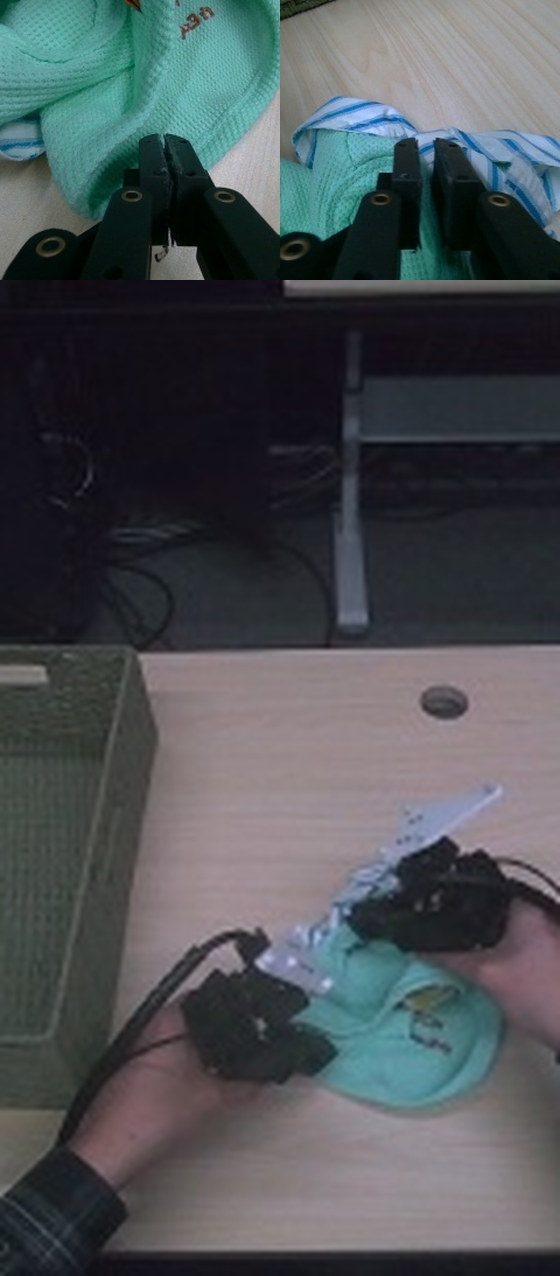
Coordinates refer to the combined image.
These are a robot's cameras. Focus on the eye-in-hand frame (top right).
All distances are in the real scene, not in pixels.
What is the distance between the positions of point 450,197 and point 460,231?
0.034 feet

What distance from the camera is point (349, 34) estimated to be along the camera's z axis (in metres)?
0.204

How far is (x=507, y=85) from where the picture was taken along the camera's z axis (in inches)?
7.03

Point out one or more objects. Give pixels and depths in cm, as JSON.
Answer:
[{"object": "green cloth", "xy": [328, 180], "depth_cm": 10.3}]

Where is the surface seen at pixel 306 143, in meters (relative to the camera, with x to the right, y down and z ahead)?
(-0.056, 0.001, 0.120)

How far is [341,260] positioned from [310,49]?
19.1 centimetres

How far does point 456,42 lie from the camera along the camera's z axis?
198mm

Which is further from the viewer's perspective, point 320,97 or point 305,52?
point 305,52

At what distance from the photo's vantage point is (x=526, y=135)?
0.133 m

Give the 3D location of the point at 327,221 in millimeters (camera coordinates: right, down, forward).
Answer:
(-35, 31, 93)

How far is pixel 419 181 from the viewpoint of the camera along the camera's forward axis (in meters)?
0.074

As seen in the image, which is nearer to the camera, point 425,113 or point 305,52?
point 425,113

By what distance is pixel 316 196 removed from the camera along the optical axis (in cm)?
9.8

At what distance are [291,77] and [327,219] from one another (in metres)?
0.134

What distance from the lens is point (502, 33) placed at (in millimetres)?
202

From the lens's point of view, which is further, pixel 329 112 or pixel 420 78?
pixel 420 78

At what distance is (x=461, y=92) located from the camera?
0.578 ft

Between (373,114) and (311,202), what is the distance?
45 millimetres
